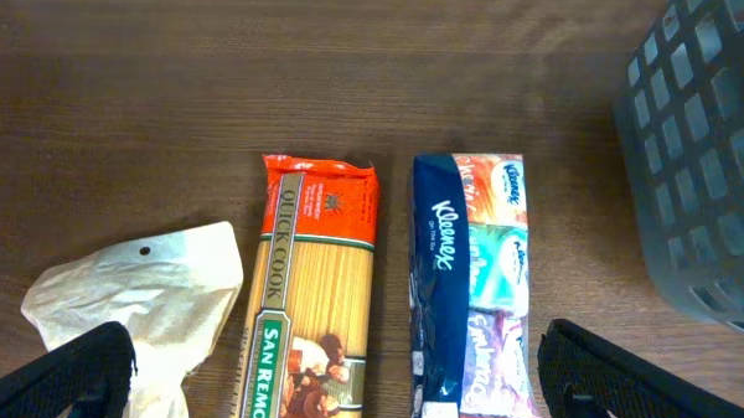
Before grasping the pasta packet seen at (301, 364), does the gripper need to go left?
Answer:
Yes.
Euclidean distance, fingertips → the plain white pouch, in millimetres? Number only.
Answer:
237
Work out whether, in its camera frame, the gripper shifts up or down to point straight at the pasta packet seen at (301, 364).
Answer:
down
